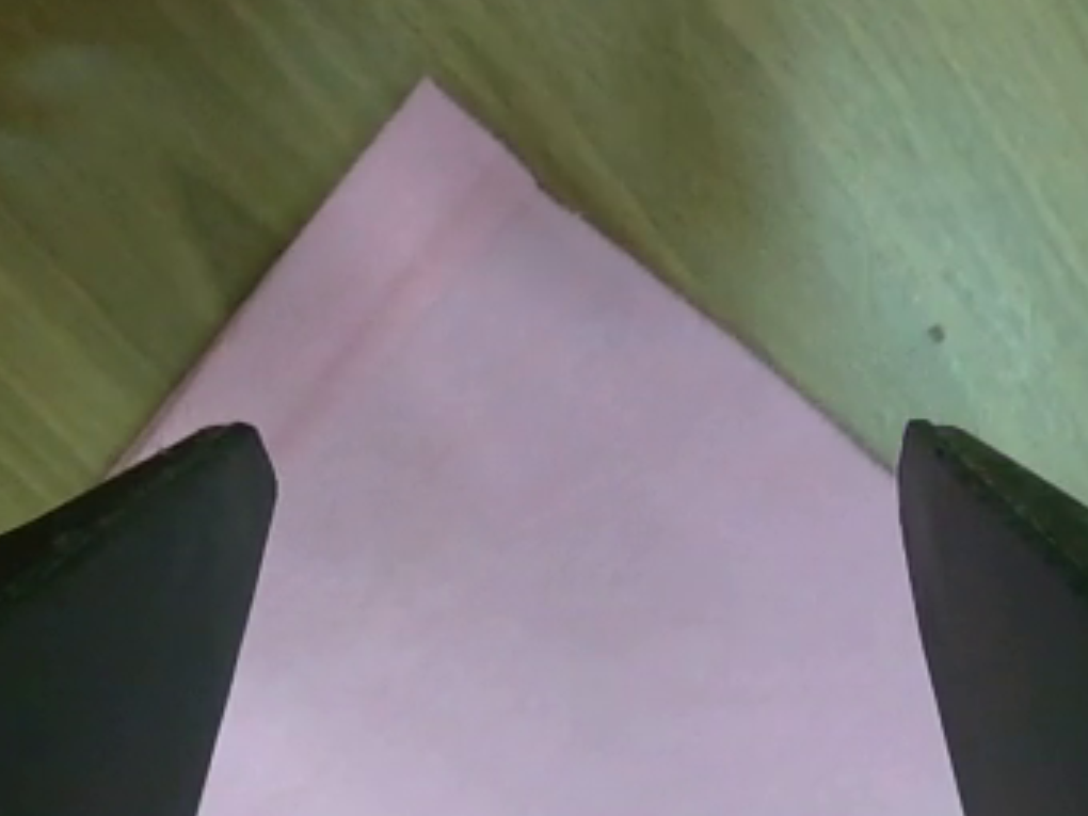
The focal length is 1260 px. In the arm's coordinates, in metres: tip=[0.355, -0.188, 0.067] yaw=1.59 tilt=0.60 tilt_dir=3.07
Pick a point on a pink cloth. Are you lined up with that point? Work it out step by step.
Pink cloth: at (580, 788)
Going straight down, the gripper lands at: (571, 326)
Gap right in the image ≈ -0.001 m
Gap up in the image ≈ -0.088 m
Image right, in the arm's axes = (cos(yaw), sin(yaw)) = (cos(1.59), sin(1.59)) = (-0.019, 1.000)
Image up, in the arm's axes = (-sin(yaw), cos(yaw)) = (-1.000, -0.019)
Move = gap right · image right + gap up · image up = -0.001 · (-0.019, 1.000) + (-0.088) · (-1.000, -0.019) = (0.088, 0.001) m
New position = tip + move = (0.355, -0.188) + (0.088, 0.001) = (0.443, -0.187) m
Length of the move = √(0.088² + 0.001²) = 0.088 m
Lined up (within 0.02 m)? 0.088 ≥ 0.02, so no
